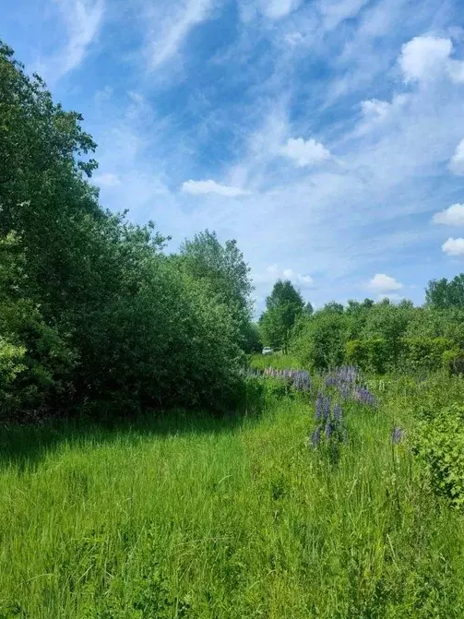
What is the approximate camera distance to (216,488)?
432 centimetres

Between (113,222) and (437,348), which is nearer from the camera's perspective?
(113,222)

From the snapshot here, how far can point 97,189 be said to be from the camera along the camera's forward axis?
12821 millimetres

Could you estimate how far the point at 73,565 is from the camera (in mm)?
2885

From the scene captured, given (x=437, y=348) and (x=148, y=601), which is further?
(x=437, y=348)

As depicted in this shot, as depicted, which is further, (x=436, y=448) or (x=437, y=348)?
(x=437, y=348)

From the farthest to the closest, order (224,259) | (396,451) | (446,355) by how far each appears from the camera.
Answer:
1. (224,259)
2. (446,355)
3. (396,451)

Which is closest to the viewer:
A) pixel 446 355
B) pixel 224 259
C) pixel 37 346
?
pixel 37 346

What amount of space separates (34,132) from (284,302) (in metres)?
56.0

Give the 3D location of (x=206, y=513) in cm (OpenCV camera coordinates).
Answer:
(-20, 162, 366)

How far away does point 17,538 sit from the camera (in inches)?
128

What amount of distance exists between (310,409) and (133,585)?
5.72 m

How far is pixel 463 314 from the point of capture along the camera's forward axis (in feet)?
108

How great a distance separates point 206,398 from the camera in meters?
9.77

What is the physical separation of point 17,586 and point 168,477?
1.91m

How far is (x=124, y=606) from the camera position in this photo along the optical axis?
2410 mm

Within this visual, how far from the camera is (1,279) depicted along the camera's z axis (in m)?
7.16

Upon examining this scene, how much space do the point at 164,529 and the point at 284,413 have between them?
4.81 m

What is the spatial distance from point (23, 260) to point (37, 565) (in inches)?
235

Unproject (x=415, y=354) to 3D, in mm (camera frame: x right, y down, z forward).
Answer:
(6214, 1531, 15558)

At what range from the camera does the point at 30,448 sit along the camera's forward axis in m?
5.88

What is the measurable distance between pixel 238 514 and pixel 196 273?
31.0 meters

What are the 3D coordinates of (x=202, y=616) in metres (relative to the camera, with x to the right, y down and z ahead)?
(-0.15, 1.60, 2.42)
